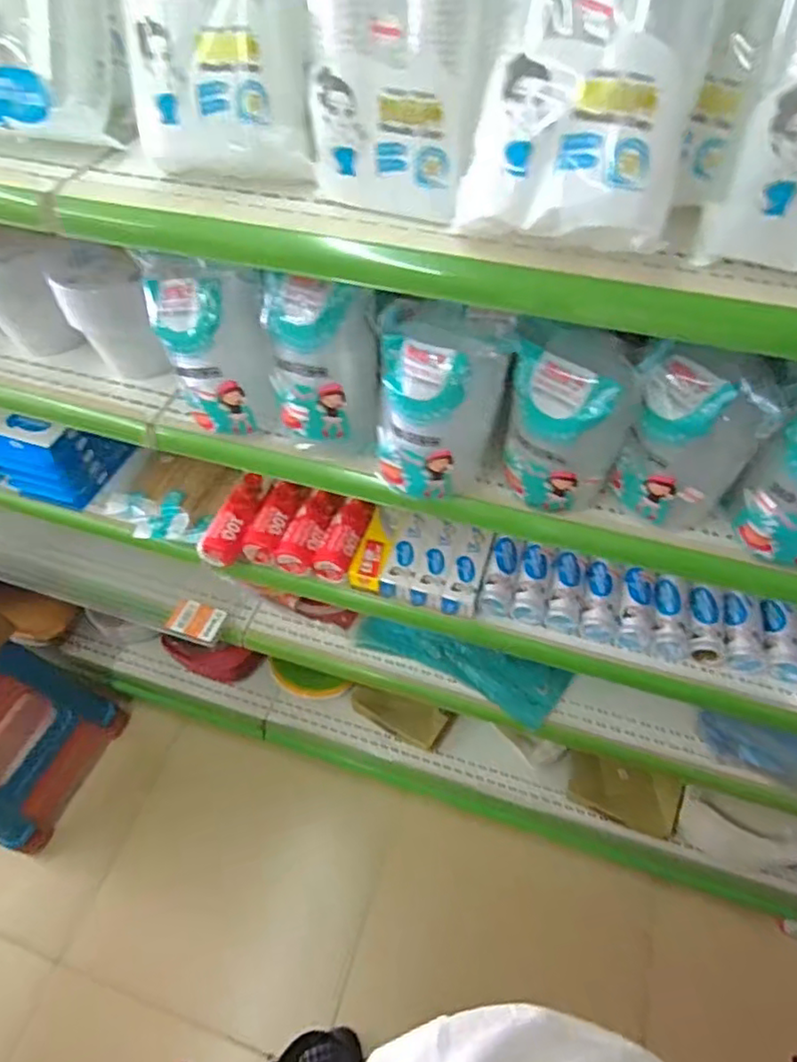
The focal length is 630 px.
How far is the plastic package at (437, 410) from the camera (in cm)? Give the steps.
Edge pixels: (439, 301), (439, 498)
Real span ≈ 20.1 cm
Apparent span = 498 - 301 = 197 px
Depth = focal length * real span / apparent span = 630 * 20.1 / 197 = 64.3 cm
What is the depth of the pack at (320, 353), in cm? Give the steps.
Edge pixels: (322, 281), (322, 450)
Real span ≈ 18.4 cm
Apparent span = 450 - 281 = 169 px
Depth = focal length * real span / apparent span = 630 * 18.4 / 169 = 68.6 cm
